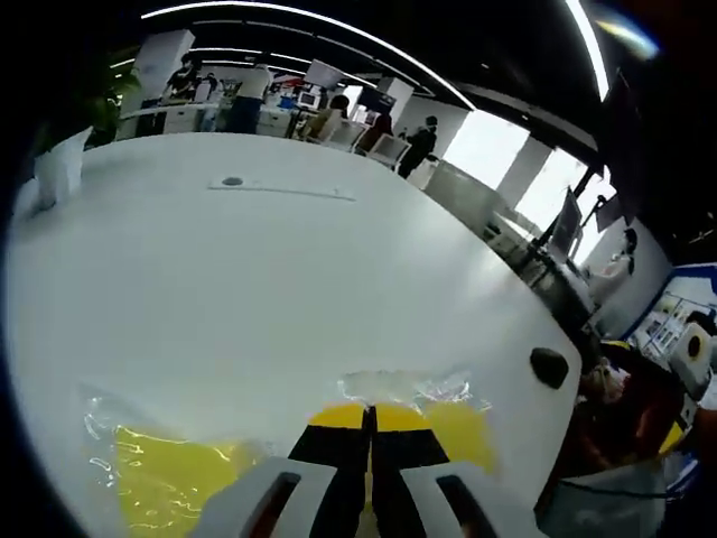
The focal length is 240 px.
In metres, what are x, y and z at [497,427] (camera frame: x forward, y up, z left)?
(0.187, -0.138, -0.130)

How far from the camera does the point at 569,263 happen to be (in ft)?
3.797

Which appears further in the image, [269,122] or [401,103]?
[401,103]

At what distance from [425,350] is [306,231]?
21.2 centimetres

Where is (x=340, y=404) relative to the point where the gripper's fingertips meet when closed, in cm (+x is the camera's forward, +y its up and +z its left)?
(3.2, -2.9, 1.9)

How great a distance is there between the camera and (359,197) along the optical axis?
19.08 inches

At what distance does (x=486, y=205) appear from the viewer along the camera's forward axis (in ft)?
4.222

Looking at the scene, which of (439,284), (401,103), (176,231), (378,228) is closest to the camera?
(176,231)

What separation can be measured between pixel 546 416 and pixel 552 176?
479.8 centimetres

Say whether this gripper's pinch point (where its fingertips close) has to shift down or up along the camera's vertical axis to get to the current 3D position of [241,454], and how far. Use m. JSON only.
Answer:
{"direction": "down", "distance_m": 0.046}

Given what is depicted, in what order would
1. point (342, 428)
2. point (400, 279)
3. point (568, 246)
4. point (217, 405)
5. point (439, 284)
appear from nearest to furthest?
point (342, 428) → point (217, 405) → point (400, 279) → point (439, 284) → point (568, 246)

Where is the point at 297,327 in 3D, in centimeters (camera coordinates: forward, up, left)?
(18.9, -3.0, 6.1)

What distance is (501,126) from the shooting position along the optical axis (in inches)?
137.47

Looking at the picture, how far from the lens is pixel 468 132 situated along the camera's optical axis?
13.281 feet

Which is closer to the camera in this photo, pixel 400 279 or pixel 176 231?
pixel 176 231

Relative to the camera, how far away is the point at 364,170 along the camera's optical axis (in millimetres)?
737

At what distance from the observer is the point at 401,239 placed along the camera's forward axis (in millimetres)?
408

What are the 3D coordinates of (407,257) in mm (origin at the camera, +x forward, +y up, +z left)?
(366, 55, -57)

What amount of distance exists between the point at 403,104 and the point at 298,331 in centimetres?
655.9

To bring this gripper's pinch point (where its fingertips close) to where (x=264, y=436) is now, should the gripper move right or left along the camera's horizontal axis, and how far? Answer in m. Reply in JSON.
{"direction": "left", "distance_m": 0.063}

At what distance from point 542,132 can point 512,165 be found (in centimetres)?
103.2

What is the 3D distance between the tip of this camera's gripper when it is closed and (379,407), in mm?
25

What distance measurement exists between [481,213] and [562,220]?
78.1 centimetres

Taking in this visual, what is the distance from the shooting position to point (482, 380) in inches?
9.08

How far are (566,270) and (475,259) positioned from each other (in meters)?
0.458

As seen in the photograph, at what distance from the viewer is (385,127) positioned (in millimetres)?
2415

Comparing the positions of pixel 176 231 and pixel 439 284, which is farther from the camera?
pixel 439 284
